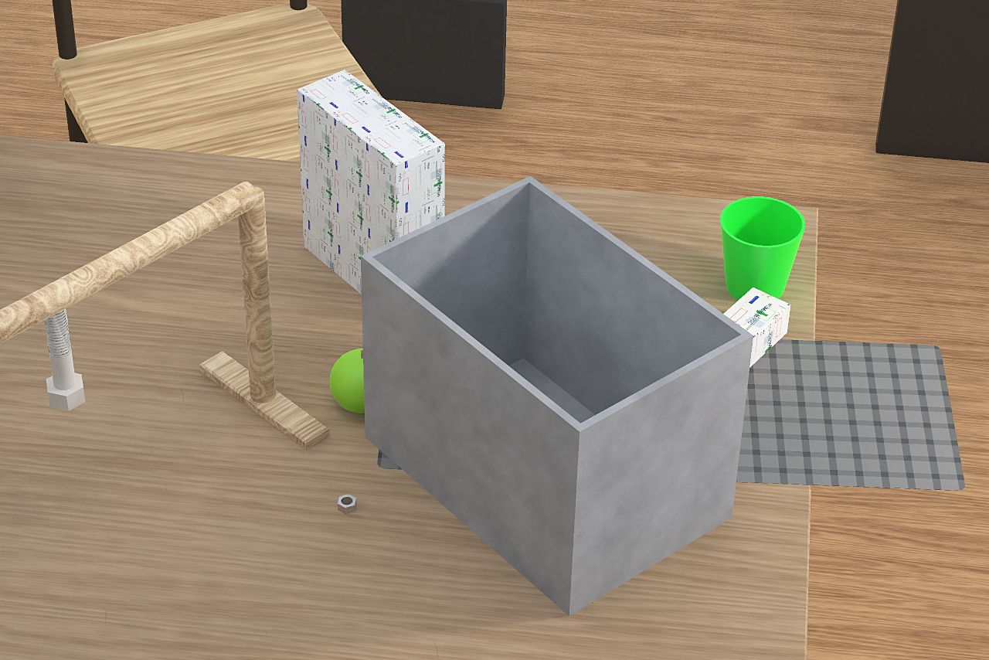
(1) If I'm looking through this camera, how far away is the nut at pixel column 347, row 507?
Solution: It's about 6.8 ft away.
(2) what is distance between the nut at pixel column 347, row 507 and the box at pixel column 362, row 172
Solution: Approximately 1.2 ft.
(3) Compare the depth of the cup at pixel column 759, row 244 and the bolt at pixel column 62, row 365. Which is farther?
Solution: The cup, by depth.
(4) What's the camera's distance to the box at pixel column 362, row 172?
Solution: Estimated at 7.3 ft.
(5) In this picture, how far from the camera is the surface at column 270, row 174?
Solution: 8.2 ft.
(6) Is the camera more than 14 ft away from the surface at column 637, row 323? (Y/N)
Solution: N
